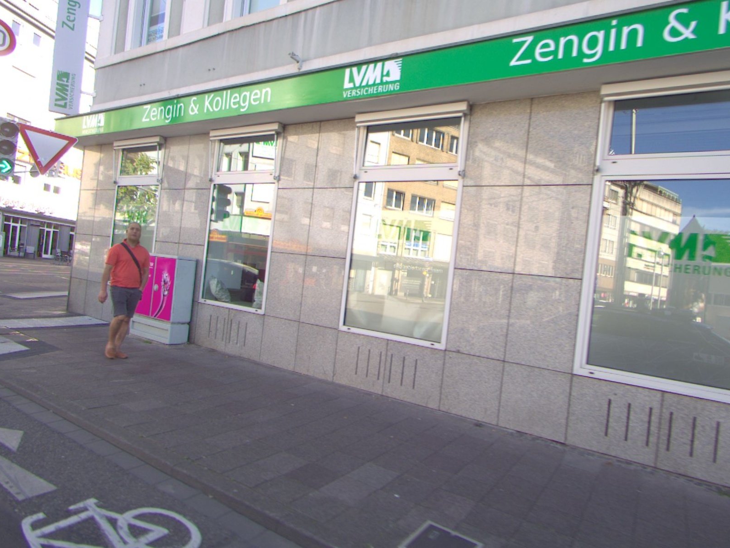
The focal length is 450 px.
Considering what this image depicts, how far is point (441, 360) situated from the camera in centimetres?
483

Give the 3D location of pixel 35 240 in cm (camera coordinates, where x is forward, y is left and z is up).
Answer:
(3516, 2438, 234)

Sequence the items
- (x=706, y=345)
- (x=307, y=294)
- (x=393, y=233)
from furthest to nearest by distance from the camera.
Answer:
(x=307, y=294)
(x=393, y=233)
(x=706, y=345)

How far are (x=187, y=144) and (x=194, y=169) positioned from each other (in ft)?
1.54

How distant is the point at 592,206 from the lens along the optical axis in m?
4.10

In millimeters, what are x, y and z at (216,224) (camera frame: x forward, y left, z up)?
(7420, 2366, 752)

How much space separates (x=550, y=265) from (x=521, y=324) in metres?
0.63

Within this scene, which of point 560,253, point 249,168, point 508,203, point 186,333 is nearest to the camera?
point 560,253

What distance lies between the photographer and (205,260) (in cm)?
724

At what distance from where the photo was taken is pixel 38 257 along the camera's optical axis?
36.3m

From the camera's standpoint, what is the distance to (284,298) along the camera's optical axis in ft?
20.5

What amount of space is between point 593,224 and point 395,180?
2.26 m

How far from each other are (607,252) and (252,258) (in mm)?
9729

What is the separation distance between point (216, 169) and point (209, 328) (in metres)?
2.37

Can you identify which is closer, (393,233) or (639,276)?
(639,276)

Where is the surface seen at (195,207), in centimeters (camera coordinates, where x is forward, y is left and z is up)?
(747, 271, 102)

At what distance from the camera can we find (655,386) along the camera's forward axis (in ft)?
12.2

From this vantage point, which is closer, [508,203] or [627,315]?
[627,315]

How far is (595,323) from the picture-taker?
4026mm

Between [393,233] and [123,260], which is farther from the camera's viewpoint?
[123,260]

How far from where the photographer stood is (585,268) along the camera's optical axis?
4110 millimetres

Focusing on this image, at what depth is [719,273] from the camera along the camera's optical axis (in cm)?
355

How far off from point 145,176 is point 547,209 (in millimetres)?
6985
